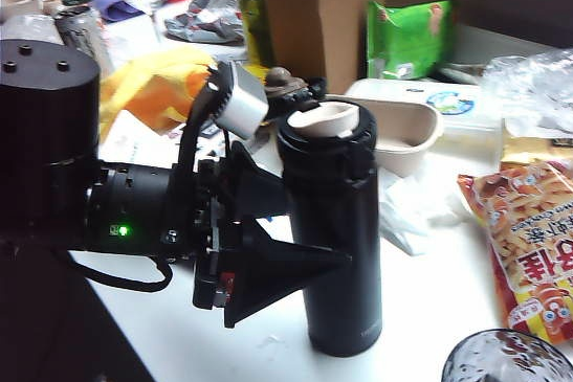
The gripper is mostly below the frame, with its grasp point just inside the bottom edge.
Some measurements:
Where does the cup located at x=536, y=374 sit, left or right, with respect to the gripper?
right
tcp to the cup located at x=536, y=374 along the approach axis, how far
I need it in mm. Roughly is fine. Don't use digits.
one hundred thirty-four millimetres
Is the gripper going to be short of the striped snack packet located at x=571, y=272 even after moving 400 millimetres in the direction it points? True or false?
false
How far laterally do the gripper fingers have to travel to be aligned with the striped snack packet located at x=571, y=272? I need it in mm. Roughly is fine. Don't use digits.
one hundred eighty-six millimetres to the right
